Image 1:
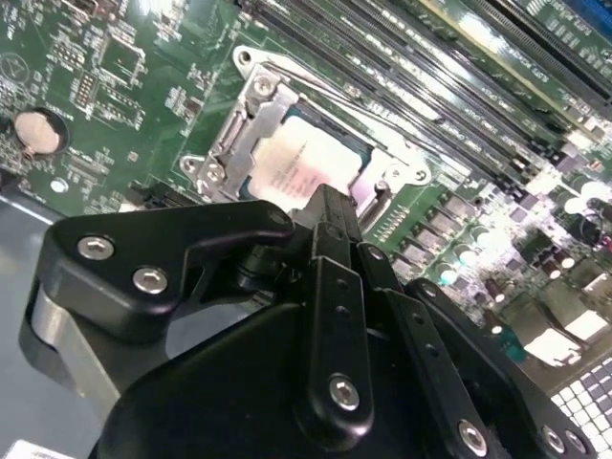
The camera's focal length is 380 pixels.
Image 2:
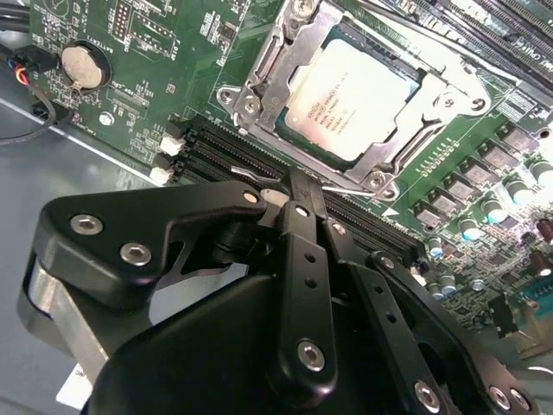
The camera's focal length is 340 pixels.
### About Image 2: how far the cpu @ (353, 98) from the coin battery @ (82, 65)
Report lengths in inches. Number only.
5.0

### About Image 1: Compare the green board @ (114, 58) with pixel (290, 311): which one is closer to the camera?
pixel (290, 311)

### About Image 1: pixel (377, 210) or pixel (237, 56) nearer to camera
pixel (237, 56)

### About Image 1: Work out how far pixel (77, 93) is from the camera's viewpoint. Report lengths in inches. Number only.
6.7

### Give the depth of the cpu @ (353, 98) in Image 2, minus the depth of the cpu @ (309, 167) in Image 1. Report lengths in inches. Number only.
-1.1

